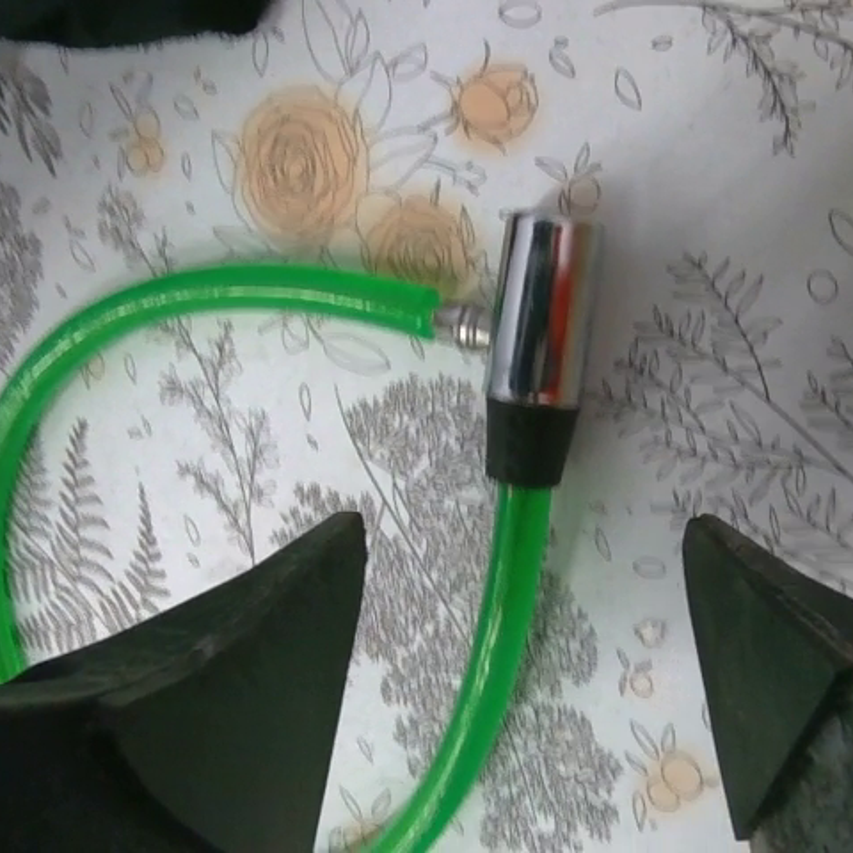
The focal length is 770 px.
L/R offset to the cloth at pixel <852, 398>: 7 cm to the right
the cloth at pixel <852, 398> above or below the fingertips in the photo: above
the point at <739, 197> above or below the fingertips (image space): above
